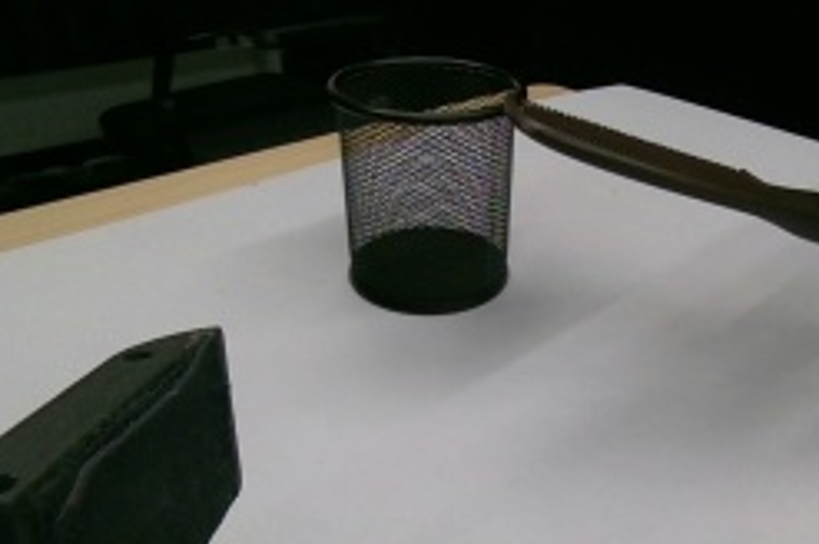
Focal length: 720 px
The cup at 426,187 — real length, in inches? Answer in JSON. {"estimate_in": 5.0}
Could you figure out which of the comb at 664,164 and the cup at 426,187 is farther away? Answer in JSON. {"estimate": "cup"}
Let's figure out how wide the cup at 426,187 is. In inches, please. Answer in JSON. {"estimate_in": 2.9}
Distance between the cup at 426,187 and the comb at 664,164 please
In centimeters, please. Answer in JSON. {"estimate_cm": 11.2}
